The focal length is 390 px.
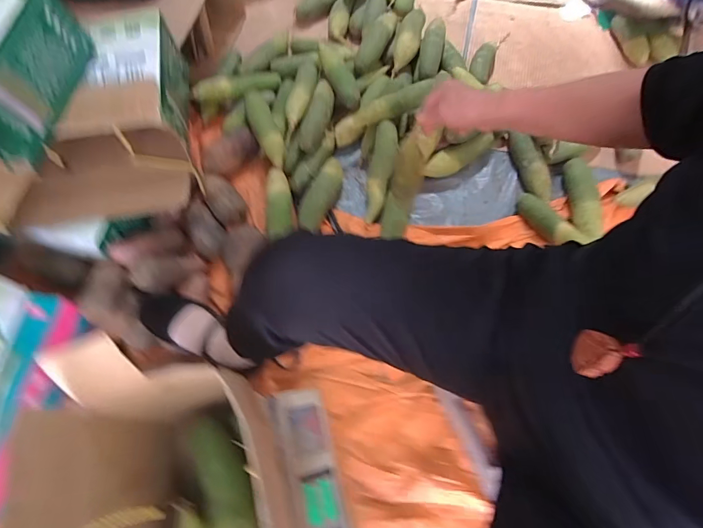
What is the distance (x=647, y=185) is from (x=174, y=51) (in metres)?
1.047

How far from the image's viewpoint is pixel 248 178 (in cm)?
93.1

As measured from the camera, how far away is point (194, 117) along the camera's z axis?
101.0 centimetres

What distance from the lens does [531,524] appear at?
378 mm

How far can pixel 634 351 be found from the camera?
0.858 feet

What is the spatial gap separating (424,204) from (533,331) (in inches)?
22.45

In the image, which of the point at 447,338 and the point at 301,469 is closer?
the point at 447,338

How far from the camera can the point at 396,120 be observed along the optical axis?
0.928 meters

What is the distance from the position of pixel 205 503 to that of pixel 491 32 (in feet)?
4.311

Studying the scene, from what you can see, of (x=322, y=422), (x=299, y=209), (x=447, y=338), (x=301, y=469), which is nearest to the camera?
(x=447, y=338)

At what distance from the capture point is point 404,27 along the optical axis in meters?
0.996

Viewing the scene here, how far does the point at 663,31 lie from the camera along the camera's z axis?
1078 mm

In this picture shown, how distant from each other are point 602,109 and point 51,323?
0.862 metres

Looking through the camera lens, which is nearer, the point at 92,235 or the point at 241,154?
the point at 92,235

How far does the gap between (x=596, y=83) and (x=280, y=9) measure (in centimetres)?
108.1

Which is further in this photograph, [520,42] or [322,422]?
[520,42]

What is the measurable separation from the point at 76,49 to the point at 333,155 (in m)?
0.523

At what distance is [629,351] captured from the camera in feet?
0.867

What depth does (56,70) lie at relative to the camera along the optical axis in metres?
0.647

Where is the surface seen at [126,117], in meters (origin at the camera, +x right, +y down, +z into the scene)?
(-0.373, -0.244, 0.653)

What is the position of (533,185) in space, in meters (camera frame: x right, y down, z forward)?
(0.424, -0.182, 0.914)

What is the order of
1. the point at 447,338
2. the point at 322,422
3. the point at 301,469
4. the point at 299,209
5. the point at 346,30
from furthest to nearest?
the point at 346,30 → the point at 299,209 → the point at 322,422 → the point at 301,469 → the point at 447,338

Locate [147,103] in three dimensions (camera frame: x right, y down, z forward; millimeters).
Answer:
(-339, -267, 655)
